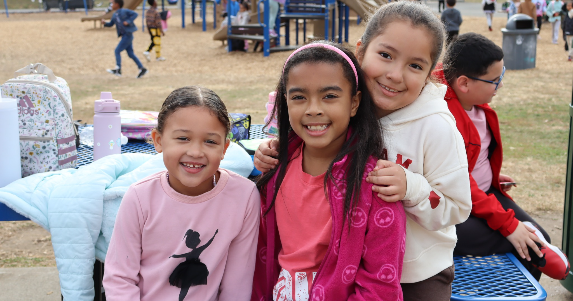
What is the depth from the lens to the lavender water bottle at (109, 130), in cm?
248.0
